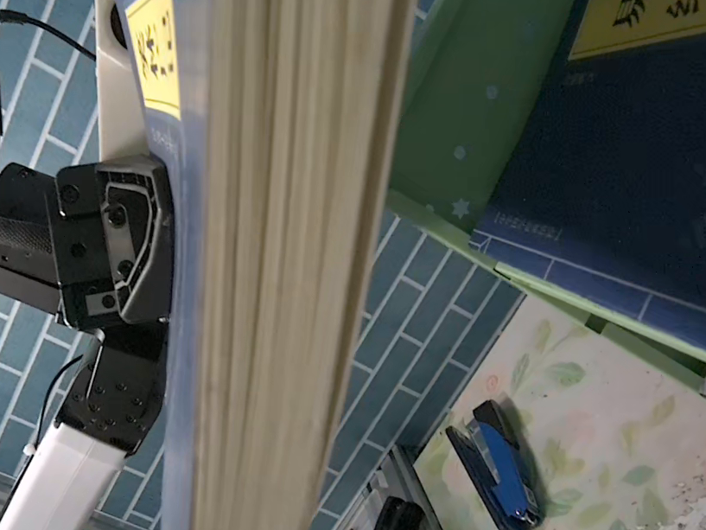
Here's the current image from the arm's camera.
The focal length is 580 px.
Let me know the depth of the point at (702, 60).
Estimated at 8.0 inches.
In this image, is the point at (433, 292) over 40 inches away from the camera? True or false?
false
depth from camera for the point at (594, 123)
Its depth is about 9.6 inches.
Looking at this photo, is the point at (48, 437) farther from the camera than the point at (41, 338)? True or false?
false
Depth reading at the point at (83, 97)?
About 24.4 inches from the camera.
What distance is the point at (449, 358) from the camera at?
Depth: 31.9 inches.
